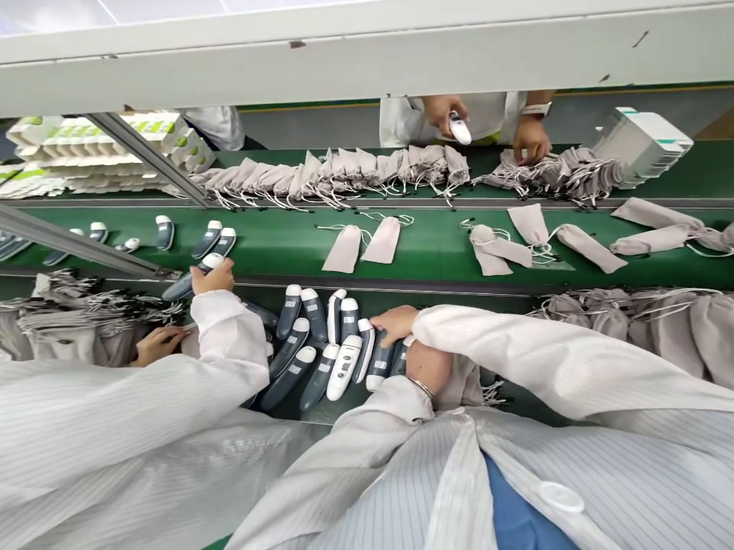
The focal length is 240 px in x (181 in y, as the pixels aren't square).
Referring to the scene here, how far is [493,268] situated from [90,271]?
1086 mm

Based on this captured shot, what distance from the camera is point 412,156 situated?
0.759 meters

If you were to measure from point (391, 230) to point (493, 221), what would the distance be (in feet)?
0.965

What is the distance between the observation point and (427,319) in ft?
1.124

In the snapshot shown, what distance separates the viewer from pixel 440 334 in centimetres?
33.3

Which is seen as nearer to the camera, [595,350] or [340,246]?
[595,350]

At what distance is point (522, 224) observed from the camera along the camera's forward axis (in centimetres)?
61.5

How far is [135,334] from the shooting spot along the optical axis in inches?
21.89

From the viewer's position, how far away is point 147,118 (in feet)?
2.478

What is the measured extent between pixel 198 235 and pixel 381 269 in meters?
0.594

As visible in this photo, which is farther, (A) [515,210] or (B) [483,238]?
(A) [515,210]

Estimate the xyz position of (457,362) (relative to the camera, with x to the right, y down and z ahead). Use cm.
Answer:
(16.2, 20.6, 42.3)

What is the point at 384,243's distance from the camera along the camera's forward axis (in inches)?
24.21

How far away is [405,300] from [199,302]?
0.454m

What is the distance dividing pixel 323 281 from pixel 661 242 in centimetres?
80.3

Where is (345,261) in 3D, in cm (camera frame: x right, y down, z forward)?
(-5.2, -4.6, 60.2)

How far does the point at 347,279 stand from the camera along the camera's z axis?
58.7cm

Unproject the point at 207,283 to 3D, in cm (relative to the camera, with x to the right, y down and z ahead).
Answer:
(-29.7, 2.1, 45.9)

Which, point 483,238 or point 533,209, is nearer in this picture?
point 483,238

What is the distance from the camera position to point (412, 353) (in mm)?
408

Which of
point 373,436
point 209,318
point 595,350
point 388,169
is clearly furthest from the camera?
point 388,169

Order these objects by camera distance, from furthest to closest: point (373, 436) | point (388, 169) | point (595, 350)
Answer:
point (388, 169) > point (373, 436) > point (595, 350)

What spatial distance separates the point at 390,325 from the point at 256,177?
0.758 metres
